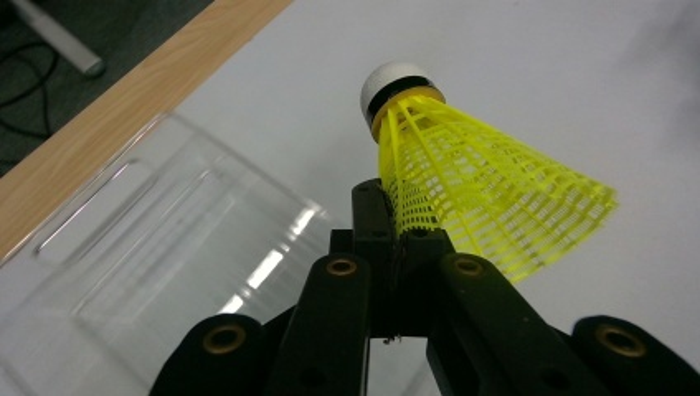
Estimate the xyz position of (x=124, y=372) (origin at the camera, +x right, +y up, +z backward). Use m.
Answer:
(-0.156, -0.120, -0.246)

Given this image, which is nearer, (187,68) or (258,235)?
(258,235)

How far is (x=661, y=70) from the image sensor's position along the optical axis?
0.317 metres

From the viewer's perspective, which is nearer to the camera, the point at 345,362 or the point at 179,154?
the point at 345,362

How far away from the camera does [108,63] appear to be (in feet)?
4.107

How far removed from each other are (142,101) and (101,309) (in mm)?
202

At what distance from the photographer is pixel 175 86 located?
1.180ft

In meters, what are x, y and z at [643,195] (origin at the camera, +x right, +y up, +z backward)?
(0.226, 0.002, -0.274)

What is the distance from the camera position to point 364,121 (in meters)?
0.313

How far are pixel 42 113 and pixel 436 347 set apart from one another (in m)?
1.580

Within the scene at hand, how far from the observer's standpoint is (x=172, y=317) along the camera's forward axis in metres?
0.258

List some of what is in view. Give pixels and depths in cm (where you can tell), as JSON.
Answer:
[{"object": "shuttlecock", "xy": [474, 187], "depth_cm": 9.1}, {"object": "clear plastic bin", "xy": [124, 273]}]

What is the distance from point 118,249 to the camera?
0.279 meters

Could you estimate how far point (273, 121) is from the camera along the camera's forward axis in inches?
12.48

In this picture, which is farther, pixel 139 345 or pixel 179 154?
pixel 179 154

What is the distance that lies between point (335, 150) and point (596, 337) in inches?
10.16

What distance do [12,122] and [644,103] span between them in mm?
1654

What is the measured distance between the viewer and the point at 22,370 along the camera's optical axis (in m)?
0.250
